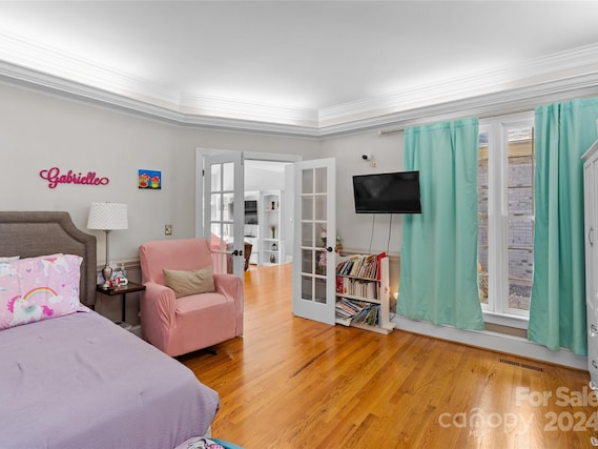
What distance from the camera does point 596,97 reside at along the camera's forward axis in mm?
2638

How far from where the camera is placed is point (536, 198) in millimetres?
2882

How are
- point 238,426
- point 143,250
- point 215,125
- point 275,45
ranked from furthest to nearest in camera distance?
point 215,125
point 143,250
point 275,45
point 238,426

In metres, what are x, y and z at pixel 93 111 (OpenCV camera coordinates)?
(-1.89, -1.03, 2.91)

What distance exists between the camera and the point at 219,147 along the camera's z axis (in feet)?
12.5

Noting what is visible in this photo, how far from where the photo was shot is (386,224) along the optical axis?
12.6 ft

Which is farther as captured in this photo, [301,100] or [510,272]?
[301,100]

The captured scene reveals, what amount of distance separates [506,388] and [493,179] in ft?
6.04

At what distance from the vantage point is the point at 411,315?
3539mm

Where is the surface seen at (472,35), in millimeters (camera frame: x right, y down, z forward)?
(1280, -1400, 2454)

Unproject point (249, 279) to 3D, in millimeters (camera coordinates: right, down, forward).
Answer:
(-987, 1083, 6427)

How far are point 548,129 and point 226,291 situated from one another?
3.18m

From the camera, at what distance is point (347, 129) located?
157 inches

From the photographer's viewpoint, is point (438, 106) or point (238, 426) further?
point (438, 106)

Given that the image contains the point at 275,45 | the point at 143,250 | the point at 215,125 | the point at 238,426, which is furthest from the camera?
the point at 215,125

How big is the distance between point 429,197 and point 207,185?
243 cm

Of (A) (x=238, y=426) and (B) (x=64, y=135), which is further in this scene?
(B) (x=64, y=135)

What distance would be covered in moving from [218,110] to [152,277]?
6.44 ft

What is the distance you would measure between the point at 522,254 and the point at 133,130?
3.97 meters

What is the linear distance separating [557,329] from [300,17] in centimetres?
317

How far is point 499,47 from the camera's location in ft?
8.68

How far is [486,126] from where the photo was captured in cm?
324

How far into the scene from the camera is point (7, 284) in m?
1.95
